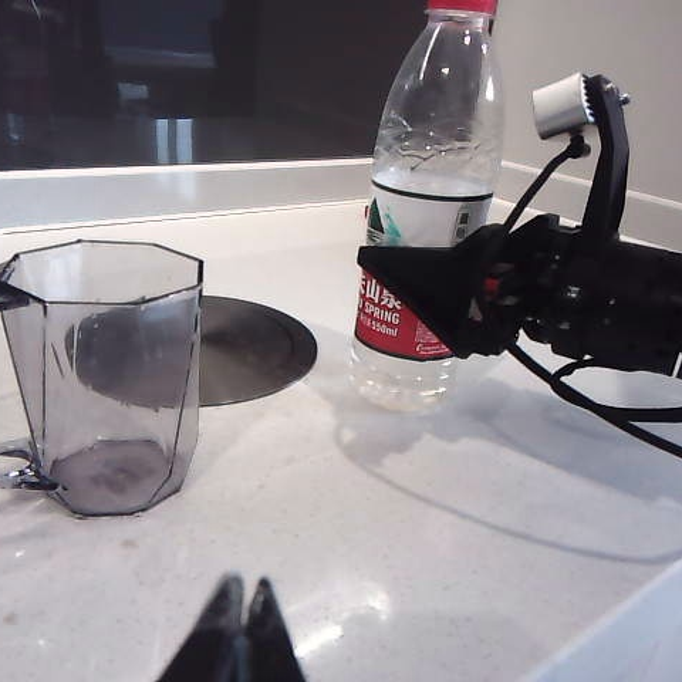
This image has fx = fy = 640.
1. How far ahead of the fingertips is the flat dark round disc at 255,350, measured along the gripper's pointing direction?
The flat dark round disc at 255,350: 0.318 meters.
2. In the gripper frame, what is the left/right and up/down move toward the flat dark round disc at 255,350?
You'd move 0.032 meters to the left and 0.138 meters down.
